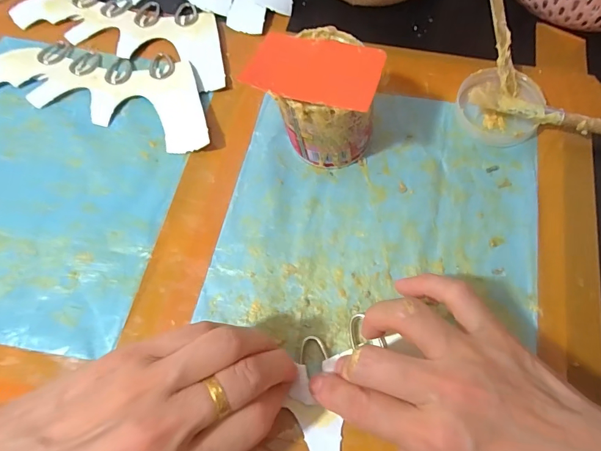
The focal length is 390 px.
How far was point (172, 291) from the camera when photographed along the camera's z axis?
28.6 centimetres

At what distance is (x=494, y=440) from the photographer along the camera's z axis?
15.8 centimetres

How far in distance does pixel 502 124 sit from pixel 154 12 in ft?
1.087

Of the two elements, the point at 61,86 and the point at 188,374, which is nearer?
the point at 188,374

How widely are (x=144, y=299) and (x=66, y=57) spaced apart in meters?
0.239

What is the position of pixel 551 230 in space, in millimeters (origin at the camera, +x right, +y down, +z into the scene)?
(176, 3, 249)

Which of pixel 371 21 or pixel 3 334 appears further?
pixel 371 21

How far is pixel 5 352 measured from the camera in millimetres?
285

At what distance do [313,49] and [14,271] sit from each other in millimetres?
256

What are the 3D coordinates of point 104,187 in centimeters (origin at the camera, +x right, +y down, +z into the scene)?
(-14.2, -2.9, 32.0)

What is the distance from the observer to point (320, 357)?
25.1cm

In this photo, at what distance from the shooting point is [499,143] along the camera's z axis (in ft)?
0.923

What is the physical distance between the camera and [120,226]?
0.304 m

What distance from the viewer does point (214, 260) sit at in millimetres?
288

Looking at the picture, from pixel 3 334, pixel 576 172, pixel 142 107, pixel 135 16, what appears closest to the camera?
pixel 576 172

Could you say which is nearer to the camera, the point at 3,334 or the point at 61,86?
the point at 3,334

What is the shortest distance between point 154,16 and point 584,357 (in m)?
0.445

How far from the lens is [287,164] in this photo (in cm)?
30.3

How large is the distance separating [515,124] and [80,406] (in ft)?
1.049

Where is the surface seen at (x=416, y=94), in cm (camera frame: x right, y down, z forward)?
(9.8, -10.9, 31.2)

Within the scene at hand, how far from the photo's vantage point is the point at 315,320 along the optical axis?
0.852ft

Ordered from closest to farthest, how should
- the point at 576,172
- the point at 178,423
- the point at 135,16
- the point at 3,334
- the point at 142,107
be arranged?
the point at 178,423, the point at 576,172, the point at 3,334, the point at 142,107, the point at 135,16
